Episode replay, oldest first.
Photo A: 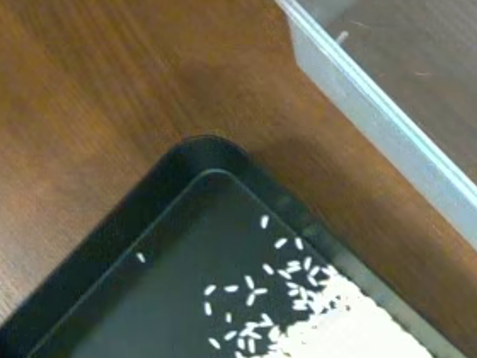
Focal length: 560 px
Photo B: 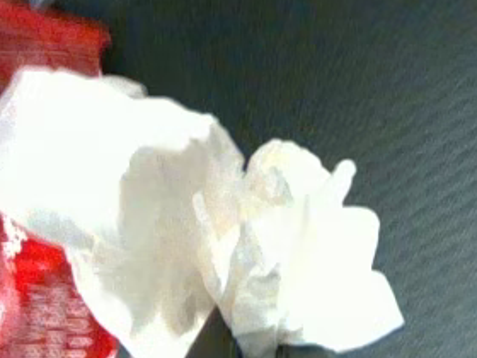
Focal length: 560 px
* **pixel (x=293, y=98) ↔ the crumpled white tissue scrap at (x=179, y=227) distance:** 0.069 m
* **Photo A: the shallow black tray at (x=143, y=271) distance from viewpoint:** 0.302 m
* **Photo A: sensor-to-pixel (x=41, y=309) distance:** 0.285 m
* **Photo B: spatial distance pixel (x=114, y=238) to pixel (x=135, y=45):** 0.071 m
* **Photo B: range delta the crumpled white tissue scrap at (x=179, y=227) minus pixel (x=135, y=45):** -0.052 m
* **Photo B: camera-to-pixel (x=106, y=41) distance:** 0.143 m
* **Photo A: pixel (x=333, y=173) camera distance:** 0.303 m
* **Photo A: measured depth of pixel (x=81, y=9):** 0.333 m
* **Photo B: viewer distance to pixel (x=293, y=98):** 0.153 m
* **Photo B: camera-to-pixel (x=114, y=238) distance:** 0.096 m
